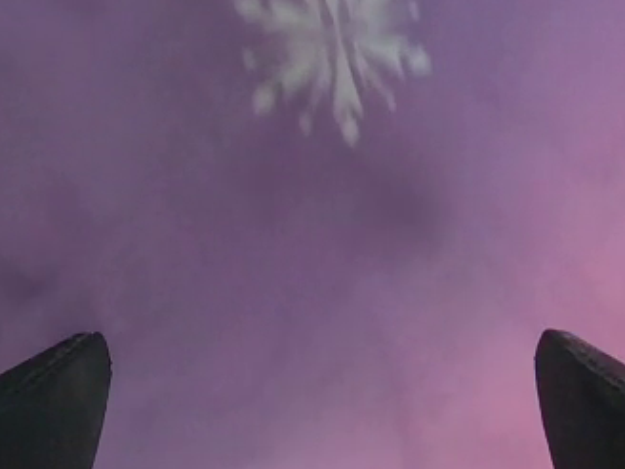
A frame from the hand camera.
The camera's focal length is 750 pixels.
**Question:** dist the point at (334, 454) to the point at (86, 359) in meters? Digits only.
**Answer:** 0.074

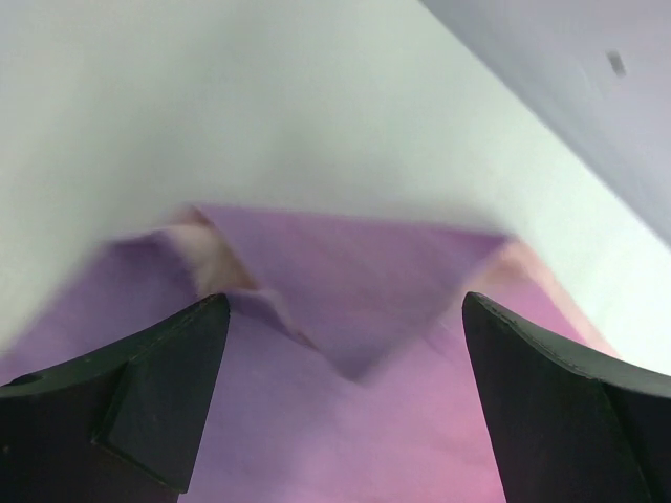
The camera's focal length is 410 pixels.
**Question:** dist the point at (442, 89) to the point at (417, 109) in meters? Digits only.
**Answer:** 0.015

